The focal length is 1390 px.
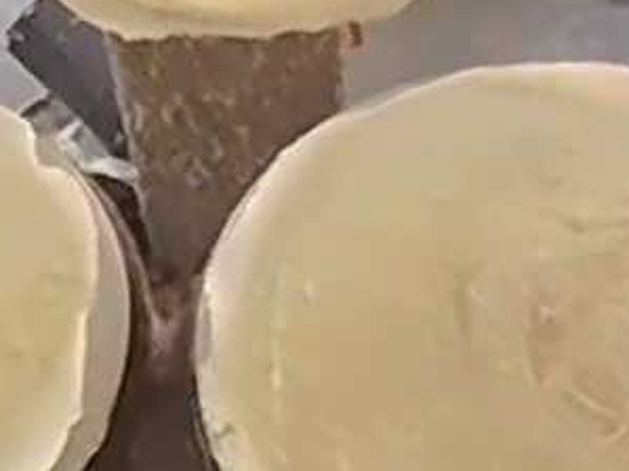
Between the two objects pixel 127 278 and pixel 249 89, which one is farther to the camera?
pixel 249 89

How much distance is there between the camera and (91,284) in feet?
2.654

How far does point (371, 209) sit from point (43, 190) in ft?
0.664

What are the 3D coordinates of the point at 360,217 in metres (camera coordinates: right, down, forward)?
(0.027, -0.011, 0.818)

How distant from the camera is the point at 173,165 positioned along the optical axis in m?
1.161

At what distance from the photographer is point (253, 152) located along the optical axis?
1160 mm

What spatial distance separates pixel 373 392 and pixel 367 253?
0.285ft

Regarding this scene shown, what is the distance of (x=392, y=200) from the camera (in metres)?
0.824

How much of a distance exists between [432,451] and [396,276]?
0.353ft

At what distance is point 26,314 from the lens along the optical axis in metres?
0.797

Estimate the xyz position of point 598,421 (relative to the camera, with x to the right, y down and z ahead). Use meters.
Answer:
(0.151, 0.098, 0.748)

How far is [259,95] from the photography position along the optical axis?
1.118 meters

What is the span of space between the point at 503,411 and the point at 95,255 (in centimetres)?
25.5

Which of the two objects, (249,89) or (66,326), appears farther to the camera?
(249,89)

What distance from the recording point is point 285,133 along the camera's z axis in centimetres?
115.3

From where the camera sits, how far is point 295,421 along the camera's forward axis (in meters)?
0.750

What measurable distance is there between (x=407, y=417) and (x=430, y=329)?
0.054 metres

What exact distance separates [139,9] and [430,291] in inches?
11.38

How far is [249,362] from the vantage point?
77.1 centimetres

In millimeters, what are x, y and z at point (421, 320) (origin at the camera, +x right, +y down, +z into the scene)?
(60, 47, 782)
